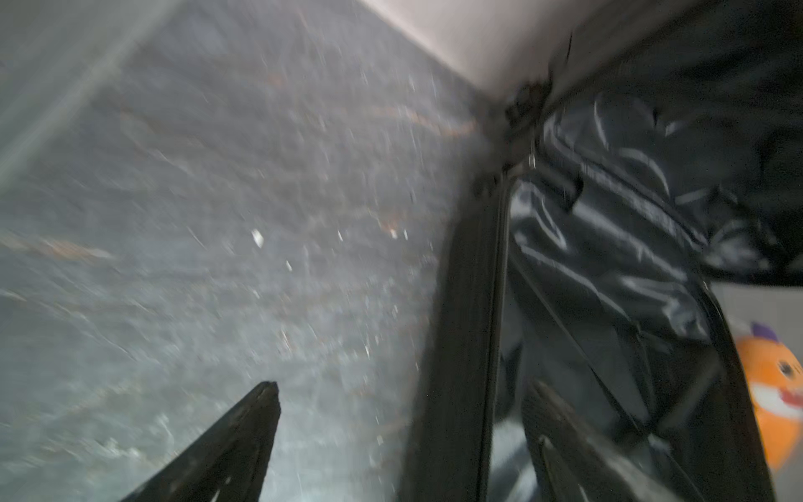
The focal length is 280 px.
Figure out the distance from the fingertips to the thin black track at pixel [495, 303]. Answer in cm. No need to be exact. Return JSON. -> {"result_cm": 15}
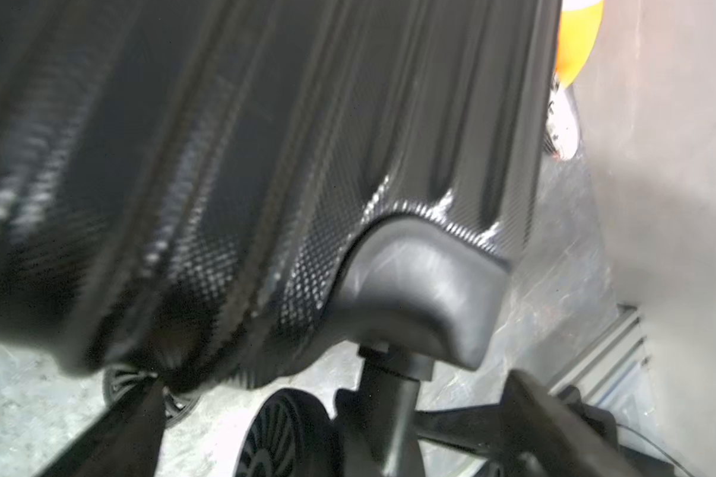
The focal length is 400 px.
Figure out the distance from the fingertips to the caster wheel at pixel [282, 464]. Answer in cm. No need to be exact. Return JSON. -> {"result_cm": 4}
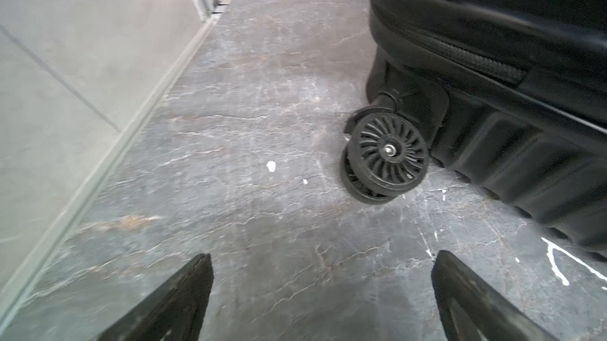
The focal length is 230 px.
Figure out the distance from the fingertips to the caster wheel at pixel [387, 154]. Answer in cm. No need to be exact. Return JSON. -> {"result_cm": 7}
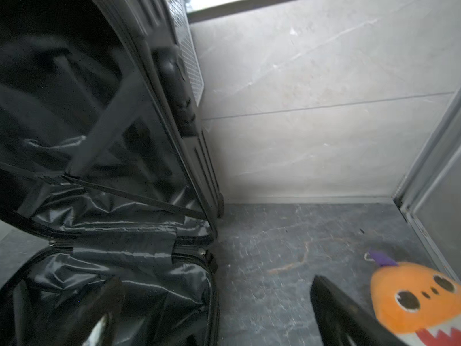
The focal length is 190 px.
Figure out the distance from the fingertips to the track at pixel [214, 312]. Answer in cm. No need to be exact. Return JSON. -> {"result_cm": 23}
